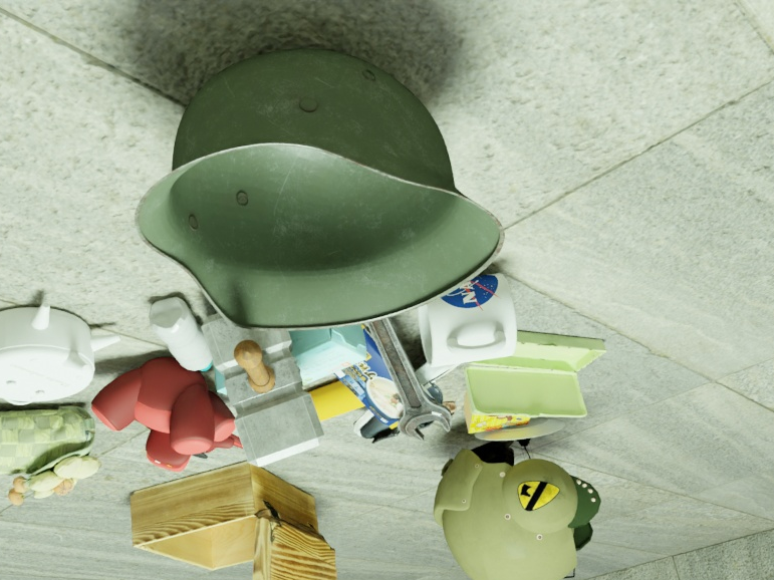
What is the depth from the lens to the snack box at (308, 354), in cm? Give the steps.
Edges: (213, 369), (368, 352)
Physical size parallel to the image plane ≈ 18.2 cm
Size in pixels = √((368 - 213)² + (369 - 352)²) = 156 px
Focal length ≈ 920 px
Depth = focal length · physical size / size in pixels = 920 · 18.2 / 156 = 107.3 cm
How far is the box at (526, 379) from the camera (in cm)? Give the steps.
Edges: (472, 405), (603, 343)
Physical size parallel to the image plane ≈ 18.9 cm
Size in pixels = √((603 - 472)² + (405 - 343)²) = 145 px
Depth = focal length · physical size / size in pixels = 920 · 18.9 / 145 = 119.9 cm
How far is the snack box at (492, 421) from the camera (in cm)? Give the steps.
Edges: (464, 397), (529, 422)
Physical size parallel to the image plane ≈ 9.9 cm
Size in pixels = √((529 - 464)² + (422 - 397)²) = 70 px
Depth = focal length · physical size / size in pixels = 920 · 9.9 / 70 = 130.1 cm
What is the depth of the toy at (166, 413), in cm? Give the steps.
Edges: (132, 369), (203, 456)
Physical size parallel to the image plane ≈ 13.9 cm
Size in pixels = √((203 - 132)² + (456 - 369)²) = 112 px
Depth = focal length · physical size / size in pixels = 920 · 13.9 / 112 = 114.2 cm
